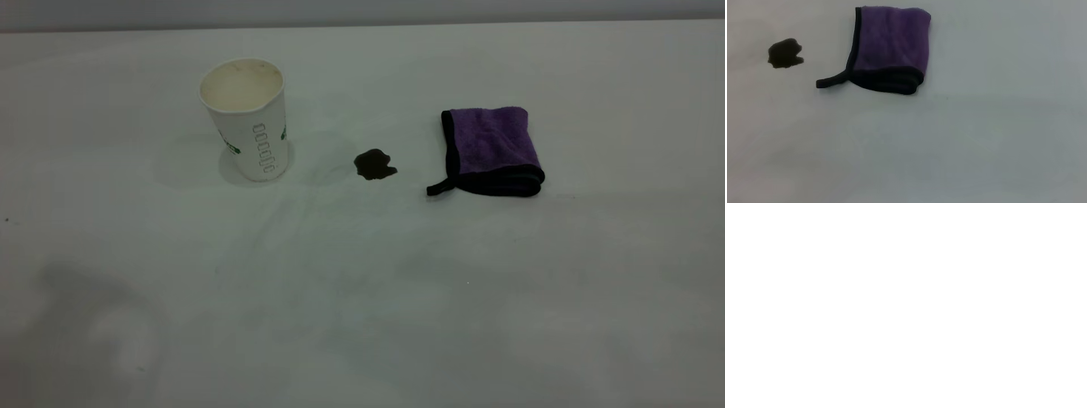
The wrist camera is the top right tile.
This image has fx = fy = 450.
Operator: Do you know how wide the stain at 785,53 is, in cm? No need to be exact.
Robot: 4 cm wide.
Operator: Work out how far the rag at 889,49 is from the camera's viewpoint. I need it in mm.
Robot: Maybe 560 mm.
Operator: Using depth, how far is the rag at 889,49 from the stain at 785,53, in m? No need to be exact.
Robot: Just about 0.14 m.
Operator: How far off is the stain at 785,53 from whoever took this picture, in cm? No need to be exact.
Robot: The camera is 59 cm from the stain at 785,53.
